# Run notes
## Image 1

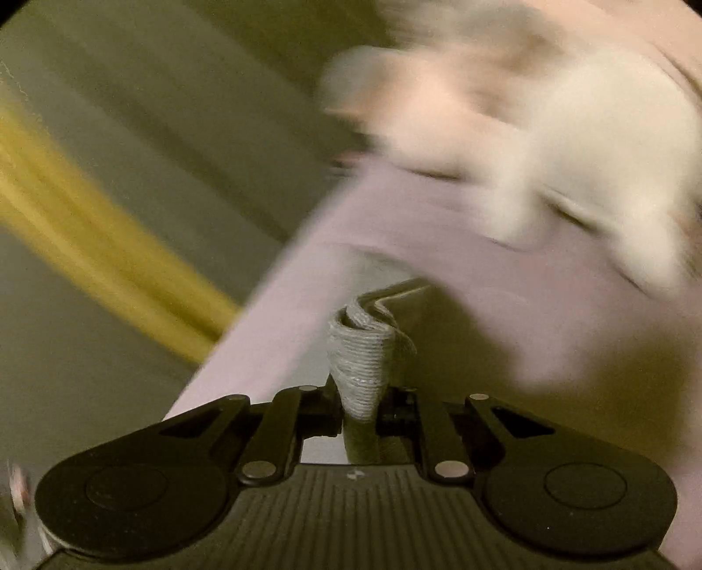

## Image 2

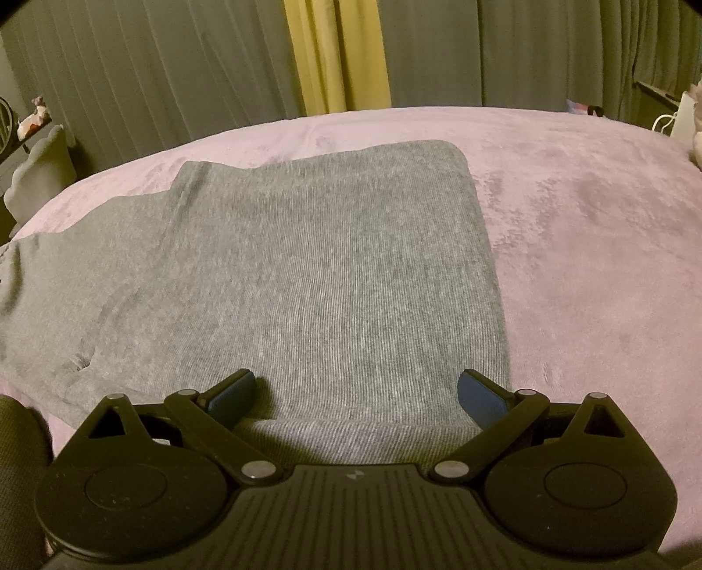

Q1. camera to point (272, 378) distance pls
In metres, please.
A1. Close to 0.164 m.

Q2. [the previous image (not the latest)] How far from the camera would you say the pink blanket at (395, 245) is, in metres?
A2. Estimated at 0.380 m.

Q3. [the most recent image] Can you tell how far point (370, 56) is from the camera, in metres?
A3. Somewhere near 0.940 m.

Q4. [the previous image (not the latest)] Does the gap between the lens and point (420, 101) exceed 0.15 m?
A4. Yes

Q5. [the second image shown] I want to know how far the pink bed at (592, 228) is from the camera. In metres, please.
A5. Estimated at 0.208 m.

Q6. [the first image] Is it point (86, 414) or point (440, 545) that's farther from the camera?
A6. Probably point (86, 414).

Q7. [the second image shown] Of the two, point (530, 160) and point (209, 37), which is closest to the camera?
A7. I'd say point (530, 160).

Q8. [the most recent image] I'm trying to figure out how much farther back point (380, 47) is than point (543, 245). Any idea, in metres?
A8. Around 0.703 m, I think.

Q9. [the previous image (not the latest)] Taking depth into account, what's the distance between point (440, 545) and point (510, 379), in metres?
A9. It's about 0.195 m.

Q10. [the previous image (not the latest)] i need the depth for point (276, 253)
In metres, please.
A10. It's roughly 1.282 m from the lens.

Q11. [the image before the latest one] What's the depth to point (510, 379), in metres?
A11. The camera is 0.207 m from point (510, 379).

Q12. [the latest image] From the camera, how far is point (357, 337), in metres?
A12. Estimated at 0.177 m.

